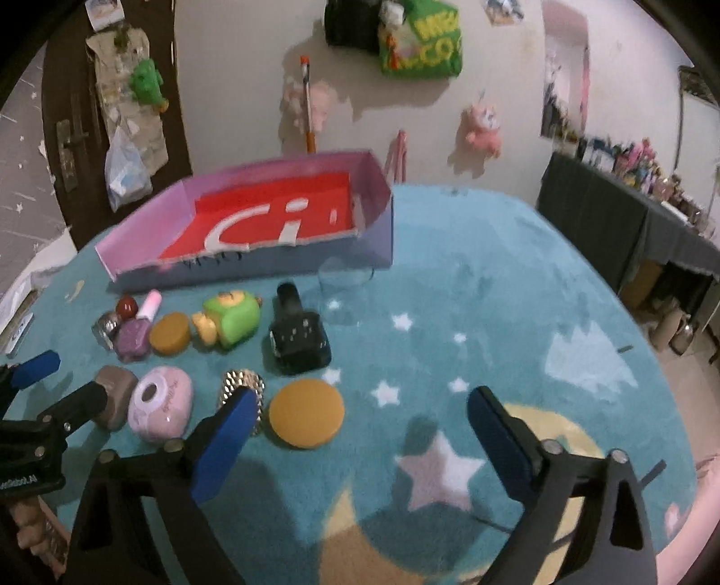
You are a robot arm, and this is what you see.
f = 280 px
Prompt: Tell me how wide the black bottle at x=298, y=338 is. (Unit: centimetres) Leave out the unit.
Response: 3.3

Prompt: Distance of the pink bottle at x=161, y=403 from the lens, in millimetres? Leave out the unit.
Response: 118

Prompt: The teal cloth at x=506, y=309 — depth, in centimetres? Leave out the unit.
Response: 19.5

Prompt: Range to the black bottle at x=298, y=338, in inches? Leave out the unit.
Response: 6.2

